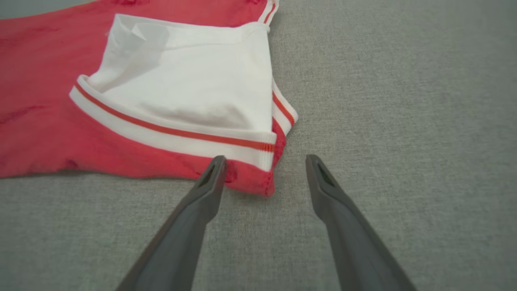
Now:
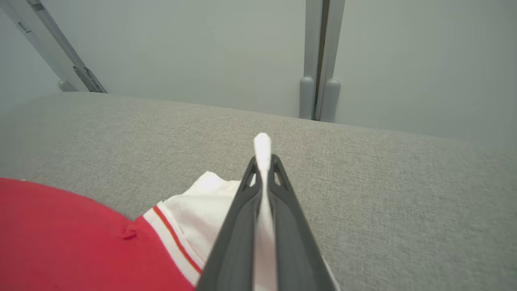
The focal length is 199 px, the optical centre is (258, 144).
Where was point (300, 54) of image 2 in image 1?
out of view
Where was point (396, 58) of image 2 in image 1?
out of view
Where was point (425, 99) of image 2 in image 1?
out of view
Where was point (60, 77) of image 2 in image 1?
out of view
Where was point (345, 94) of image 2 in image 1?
out of view
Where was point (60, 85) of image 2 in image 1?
out of view
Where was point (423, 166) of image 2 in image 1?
out of view
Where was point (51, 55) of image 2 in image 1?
out of view
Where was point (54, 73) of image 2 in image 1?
out of view
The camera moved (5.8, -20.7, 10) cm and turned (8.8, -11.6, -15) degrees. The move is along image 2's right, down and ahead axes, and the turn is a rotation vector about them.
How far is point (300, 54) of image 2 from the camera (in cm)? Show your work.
In image 1: out of view, so can't triangulate
Depth ≈ 52.9 cm
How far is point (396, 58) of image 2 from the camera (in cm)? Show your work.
In image 1: out of view, so can't triangulate
Depth ≈ 45.0 cm
